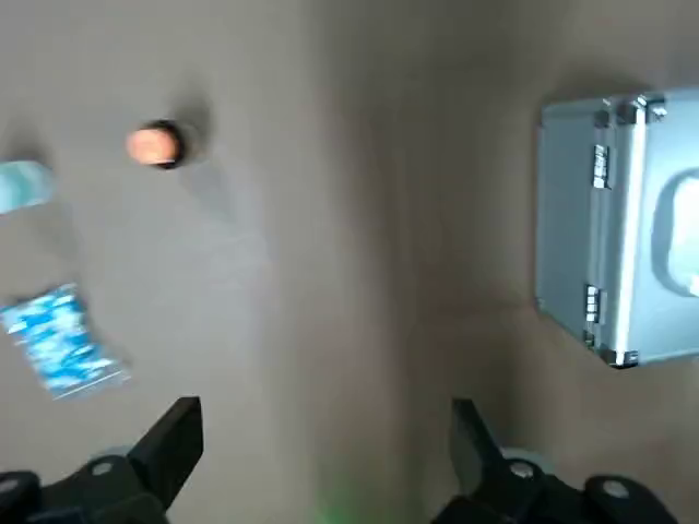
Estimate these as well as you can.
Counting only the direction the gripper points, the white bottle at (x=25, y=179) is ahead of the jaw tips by 0.27 m.
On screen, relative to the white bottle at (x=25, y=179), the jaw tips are lower.
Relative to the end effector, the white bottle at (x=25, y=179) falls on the left.
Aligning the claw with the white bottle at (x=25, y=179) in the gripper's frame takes 0.32 m left and 0.10 m up.
